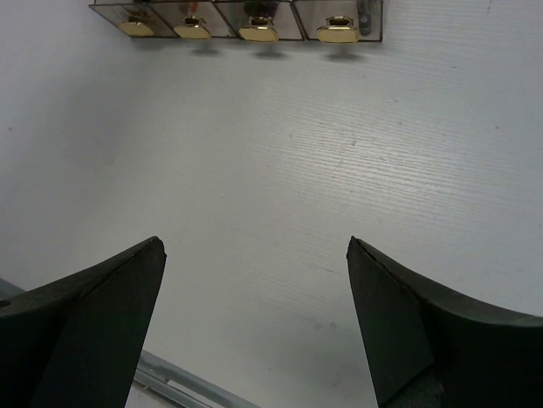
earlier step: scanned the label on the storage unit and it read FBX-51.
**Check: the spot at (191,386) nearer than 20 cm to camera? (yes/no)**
No

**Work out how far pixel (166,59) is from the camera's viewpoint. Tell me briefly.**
42.3 cm.

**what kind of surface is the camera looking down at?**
it's a pale, whitish-grey surface with a faint wood-grain texture.

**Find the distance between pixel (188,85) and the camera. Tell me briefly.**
Maybe 41.0 cm.

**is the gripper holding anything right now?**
no, nothing

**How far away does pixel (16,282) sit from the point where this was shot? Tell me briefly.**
About 47.1 cm.

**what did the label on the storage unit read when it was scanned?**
the label read FBX-51.

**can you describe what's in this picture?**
two dark gripper fingers hover over a mostly empty pale surface, with a row of clear compartments with gold-coloured handles at the top and a grey metal-looking strip at the bottom left.

